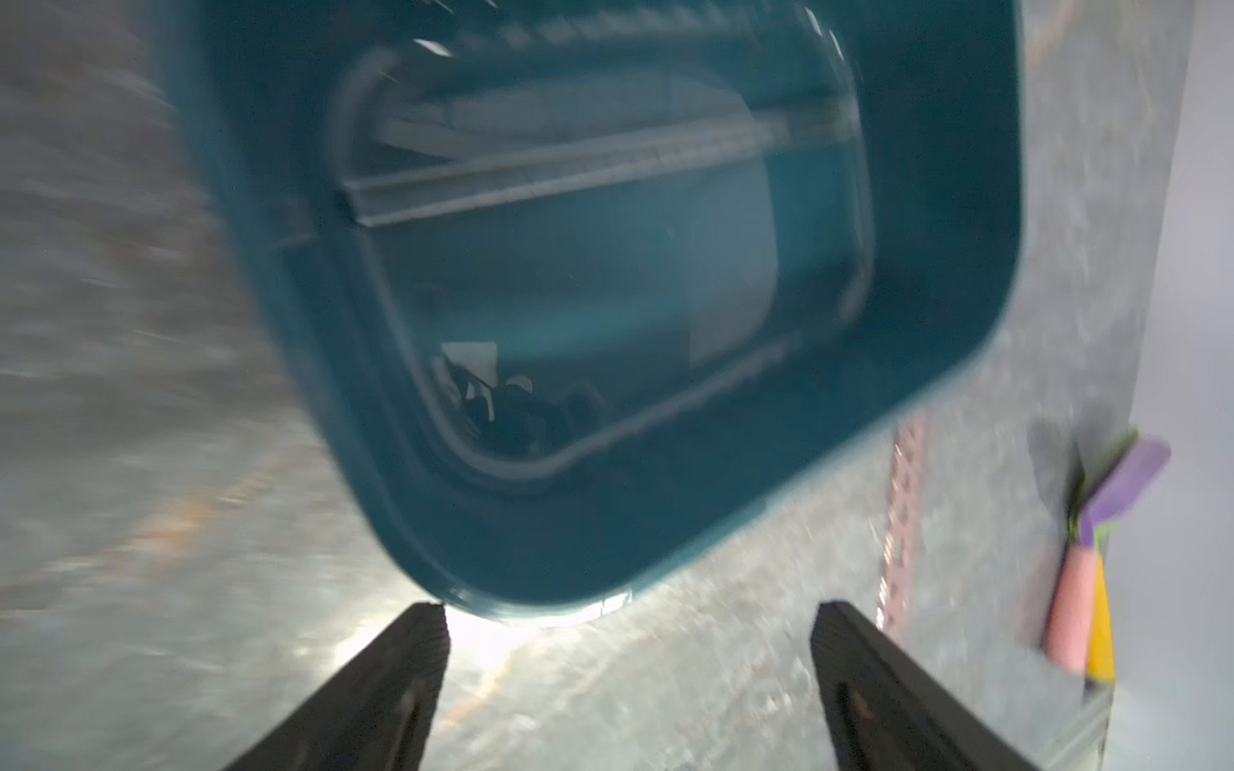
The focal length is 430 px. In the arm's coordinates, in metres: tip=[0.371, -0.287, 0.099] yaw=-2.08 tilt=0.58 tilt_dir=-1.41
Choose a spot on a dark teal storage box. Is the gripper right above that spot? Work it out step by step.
Dark teal storage box: pixel (623, 245)
Spot straight below the gripper: (528, 500)
Offset right in the image ≈ 0.039 m
Offset up in the image ≈ 0.090 m
Image right, in the arm's axes = (cos(yaw), sin(yaw)) = (cos(-2.08), sin(-2.08)) = (-0.487, -0.873)
Image up, in the arm's axes = (-sin(yaw), cos(yaw)) = (0.873, -0.487)
Move = offset right × image right + offset up × image up = 0.039 × (-0.487, -0.873) + 0.090 × (0.873, -0.487) = (0.060, -0.078) m
New position = tip + move = (0.371, -0.287) + (0.060, -0.078) = (0.431, -0.365) m
Distance to move = √(0.060² + (-0.078)²) = 0.098 m
Lined up (within 0.02 m)? 0.098 ≥ 0.02, so no
